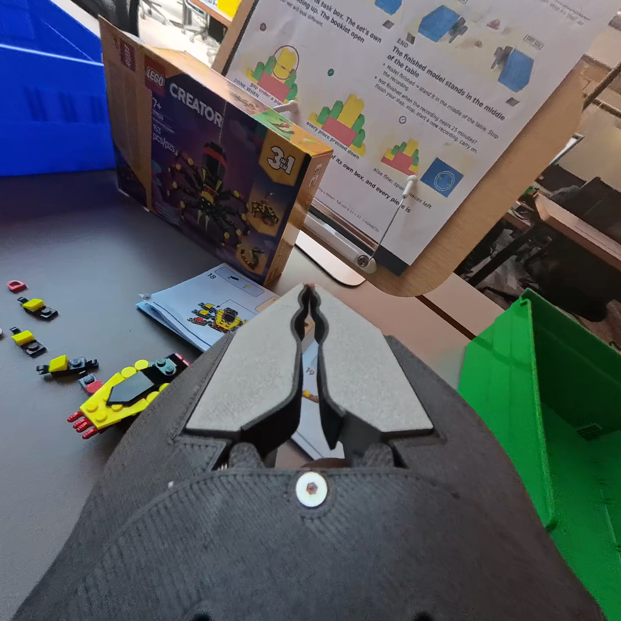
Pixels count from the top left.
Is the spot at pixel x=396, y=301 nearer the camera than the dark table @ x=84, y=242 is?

no

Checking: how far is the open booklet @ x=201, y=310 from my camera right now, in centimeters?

I'd estimate 22.3 centimeters.

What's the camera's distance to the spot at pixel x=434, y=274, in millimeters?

265 millimeters.

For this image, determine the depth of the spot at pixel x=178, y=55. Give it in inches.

Approximately 8.2 inches.

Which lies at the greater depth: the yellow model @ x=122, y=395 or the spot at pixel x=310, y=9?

The spot at pixel x=310, y=9 is further away.

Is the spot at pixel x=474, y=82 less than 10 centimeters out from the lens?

no

